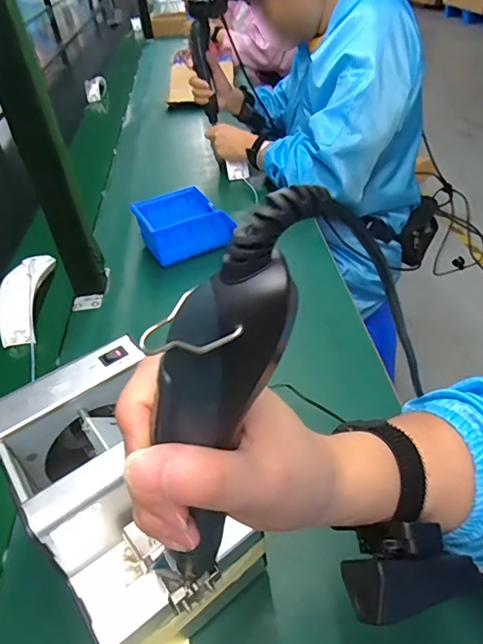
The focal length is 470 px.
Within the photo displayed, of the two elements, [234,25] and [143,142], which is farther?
[234,25]

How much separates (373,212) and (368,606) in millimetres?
806

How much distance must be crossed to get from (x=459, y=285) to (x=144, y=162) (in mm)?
1155

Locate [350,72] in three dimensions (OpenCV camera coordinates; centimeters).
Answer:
(17.5, -40.0, 74.7)

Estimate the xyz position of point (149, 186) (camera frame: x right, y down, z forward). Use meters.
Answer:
(-0.198, -0.293, 1.005)

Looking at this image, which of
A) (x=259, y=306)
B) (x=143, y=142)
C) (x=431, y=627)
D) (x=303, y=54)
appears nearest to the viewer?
(x=259, y=306)

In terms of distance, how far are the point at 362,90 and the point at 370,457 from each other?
25.95 inches

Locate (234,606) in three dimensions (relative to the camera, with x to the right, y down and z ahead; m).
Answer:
(-0.006, 0.222, 0.363)

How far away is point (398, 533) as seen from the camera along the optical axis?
25.3 centimetres

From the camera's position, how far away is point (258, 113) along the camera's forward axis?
3.494ft

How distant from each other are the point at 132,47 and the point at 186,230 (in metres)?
2.152

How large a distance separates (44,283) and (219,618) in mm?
522

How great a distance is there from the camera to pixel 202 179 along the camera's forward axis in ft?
3.470

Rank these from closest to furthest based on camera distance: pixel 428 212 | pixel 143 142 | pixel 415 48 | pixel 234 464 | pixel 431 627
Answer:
pixel 234 464
pixel 431 627
pixel 415 48
pixel 428 212
pixel 143 142

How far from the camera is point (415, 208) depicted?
3.282 ft

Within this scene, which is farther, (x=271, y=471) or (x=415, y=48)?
(x=415, y=48)

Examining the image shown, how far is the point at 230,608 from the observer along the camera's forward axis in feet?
1.189

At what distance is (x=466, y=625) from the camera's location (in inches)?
13.07

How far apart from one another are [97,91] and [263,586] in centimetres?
155.2

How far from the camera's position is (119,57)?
2294 mm

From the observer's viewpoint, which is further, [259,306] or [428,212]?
[428,212]

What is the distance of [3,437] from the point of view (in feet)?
1.068

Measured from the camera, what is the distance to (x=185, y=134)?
1234mm
